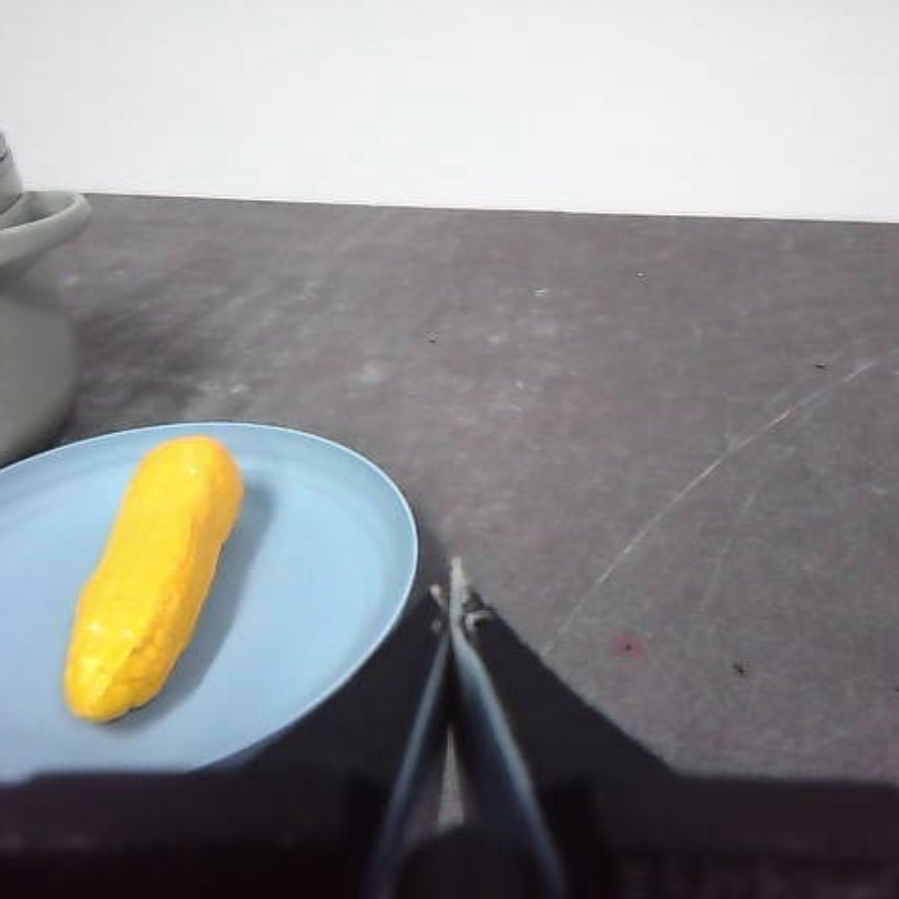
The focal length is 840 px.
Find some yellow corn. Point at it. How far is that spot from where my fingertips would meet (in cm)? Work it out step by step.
Where the fingertips would meet: at (452, 609), depth ≈ 13.4 cm
Yellow corn: at (145, 594), depth ≈ 27.4 cm
Forward = object depth − fingertip depth = 27.4 − 13.4 = 14.0 cm
Right of the fingertips ≈ -9.9 cm
Down from the fingertips ≈ 2.2 cm
Total distance = √(forward² + right² + down²) = √(14.0² + (-9.9)² + 2.2²) = 17.3 cm
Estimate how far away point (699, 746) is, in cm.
25.9
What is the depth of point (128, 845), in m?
0.05
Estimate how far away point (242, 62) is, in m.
0.72
